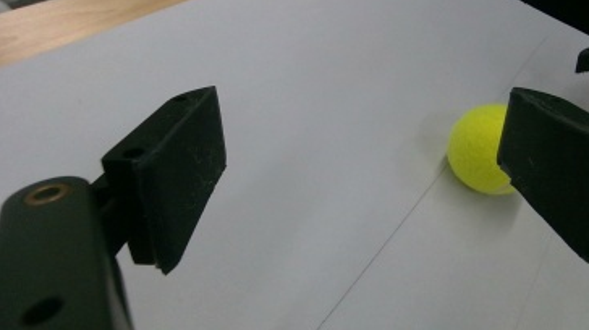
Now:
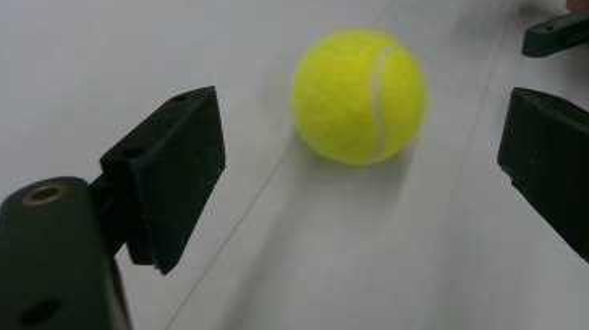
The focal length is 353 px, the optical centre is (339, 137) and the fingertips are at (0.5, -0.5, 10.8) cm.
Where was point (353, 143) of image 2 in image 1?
[494, 176]
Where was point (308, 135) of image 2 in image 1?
[460, 167]
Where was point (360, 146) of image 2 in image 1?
[497, 179]
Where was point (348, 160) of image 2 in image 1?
[484, 190]
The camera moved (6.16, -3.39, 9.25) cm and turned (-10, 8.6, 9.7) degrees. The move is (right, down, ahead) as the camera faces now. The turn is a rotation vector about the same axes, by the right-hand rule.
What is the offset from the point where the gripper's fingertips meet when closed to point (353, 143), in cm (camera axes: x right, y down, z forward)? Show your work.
In image 1: (494, 176)
Lens distortion: small
Without the rotation = (494, 176) rotated by (10, -8.6, -9.7) degrees = (434, 93)
Disparity in x = 434 − 353 = 81 px
Pixels from centre = 434 − 339 = 95 px
Depth = (focal length × move right − pixels from centre × move ahead) ÷ disparity = (353 × 6.16 − 95 × 9.25) ÷ 81 = (2174.48 − 878.75) ÷ 81 = 1295.73 ÷ 81 = 16.0 cm
Right of the camera = (x − centre x) × depth ÷ focal length = (353 − 339) × 16.0 ÷ 353 = 0.6 cm
Down from the camera = (y − centre y) × depth ÷ focal length = (143 − 137) × 16.0 ÷ 353 = 0.3 cm
From the fingertips = (right, down, depth) − fingertips = (0.6, 0.3, 16.0) − (0.5, -0.5, 10.8) = (0.1, 0.8, 5.2) cm
Between the fingers? no
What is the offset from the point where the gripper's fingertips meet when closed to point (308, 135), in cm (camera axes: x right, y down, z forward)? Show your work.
In image 1: (460, 167)
Lens distortion: small
Without the rotation = (460, 167) rotated by (10, -8.6, -9.7) degrees = (402, 90)
Disparity in x = 402 − 308 = 94 px
Pixels from centre = 402 − 339 = 63 px
Depth = (focal length × move right − pixels from centre × move ahead) ÷ disparity = (353 × 6.16 − 63 × 9.25) ÷ 94 = (2174.48 − 582.75) ÷ 94 = 1591.73 ÷ 94 = 16.9 cm
Right of the camera = (x − centre x) × depth ÷ focal length = (308 − 339) × 16.9 ÷ 353 = -1.5 cm
Down from the camera = (y − centre y) × depth ÷ focal length = (135 − 137) × 16.9 ÷ 353 = -0.1 cm
From the fingertips = (right, down, depth) − fingertips = (-1.5, -0.1, 16.9) − (0.5, -0.5, 10.8) = (-2.0, 0.4, 6.1) cm
Between the fingers? no
